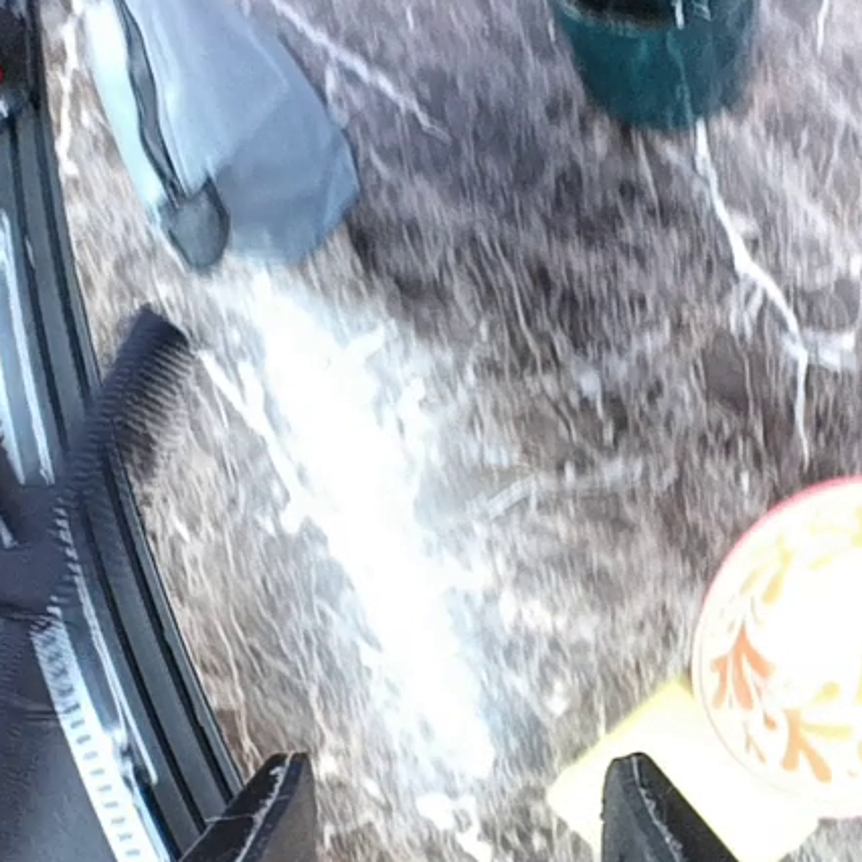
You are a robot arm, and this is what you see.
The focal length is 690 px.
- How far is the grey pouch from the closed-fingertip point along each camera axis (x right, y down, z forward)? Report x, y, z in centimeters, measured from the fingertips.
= [-9.0, -16.7, 16.3]
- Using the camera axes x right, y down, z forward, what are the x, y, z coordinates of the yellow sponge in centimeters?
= [11.8, 15.0, 22.3]
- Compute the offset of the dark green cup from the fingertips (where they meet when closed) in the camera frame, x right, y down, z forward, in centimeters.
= [6.9, -19.4, 10.8]
